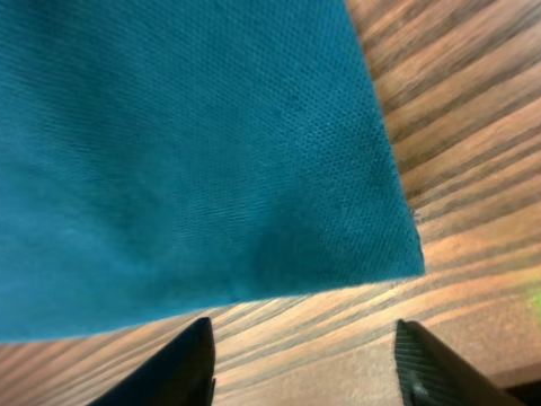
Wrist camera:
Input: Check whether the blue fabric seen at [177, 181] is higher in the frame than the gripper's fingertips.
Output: Yes.
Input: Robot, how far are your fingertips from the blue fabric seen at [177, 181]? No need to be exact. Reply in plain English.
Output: The distance separating the blue fabric seen at [177, 181] from the fingertips is 2 in.
